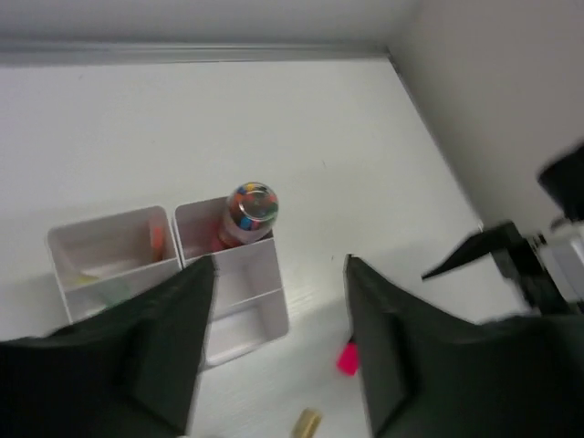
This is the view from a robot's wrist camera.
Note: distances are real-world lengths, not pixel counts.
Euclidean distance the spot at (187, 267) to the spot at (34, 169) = 41 cm.
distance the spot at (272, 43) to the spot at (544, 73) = 47 cm.
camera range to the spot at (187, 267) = 13 cm.
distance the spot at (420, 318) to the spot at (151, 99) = 53 cm.
